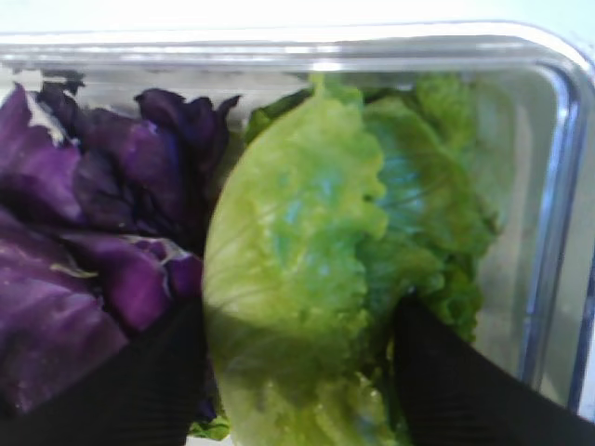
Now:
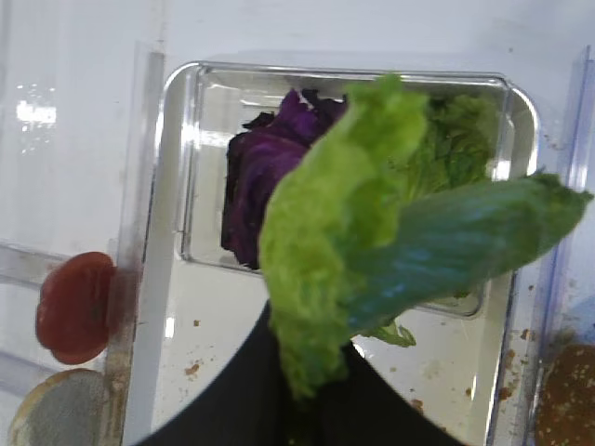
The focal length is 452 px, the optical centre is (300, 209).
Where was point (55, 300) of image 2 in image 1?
out of view
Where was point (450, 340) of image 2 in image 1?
out of view
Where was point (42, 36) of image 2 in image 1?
out of view
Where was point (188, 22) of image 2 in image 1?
out of view
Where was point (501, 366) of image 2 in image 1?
out of view
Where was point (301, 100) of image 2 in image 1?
[35, 118]
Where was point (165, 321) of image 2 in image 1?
out of view
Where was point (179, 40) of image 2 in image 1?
out of view
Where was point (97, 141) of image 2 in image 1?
out of view
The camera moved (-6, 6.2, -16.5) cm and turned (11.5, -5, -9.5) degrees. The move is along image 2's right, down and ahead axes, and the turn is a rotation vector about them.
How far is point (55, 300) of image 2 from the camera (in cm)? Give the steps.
Same point in image 1: out of view, so can't triangulate
Depth ≈ 31.5 cm
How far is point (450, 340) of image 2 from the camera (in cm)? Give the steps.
Same point in image 1: out of view, so can't triangulate
Depth ≈ 29.7 cm
